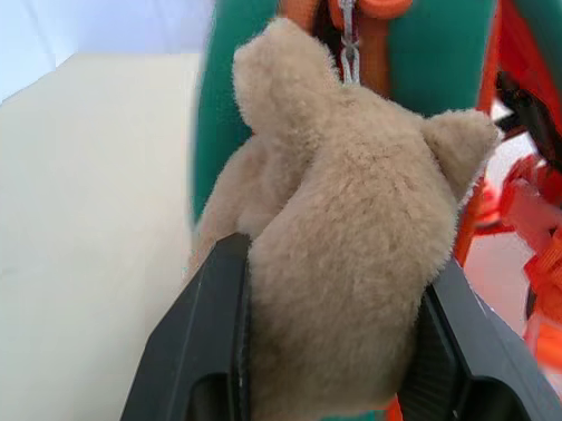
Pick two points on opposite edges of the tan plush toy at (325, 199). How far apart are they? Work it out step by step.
Physical size ≈ 5.8 cm
Edges: (251, 387), (369, 90)
Size in the image = √((369 − 251)² + (387 − 90)²) = 320 px
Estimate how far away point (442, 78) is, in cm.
9.9
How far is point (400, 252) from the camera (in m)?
0.067
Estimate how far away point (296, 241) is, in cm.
7.0
